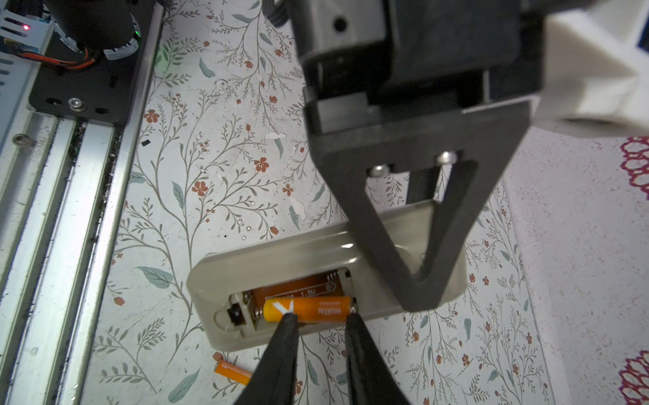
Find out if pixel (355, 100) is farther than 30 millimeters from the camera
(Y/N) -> Y
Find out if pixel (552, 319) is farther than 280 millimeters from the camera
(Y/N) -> Y
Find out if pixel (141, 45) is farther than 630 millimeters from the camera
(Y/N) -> N
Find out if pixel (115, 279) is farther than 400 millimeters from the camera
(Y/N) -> N
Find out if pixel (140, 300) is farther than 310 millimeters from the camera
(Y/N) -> N
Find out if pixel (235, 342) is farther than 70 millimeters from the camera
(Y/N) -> Y
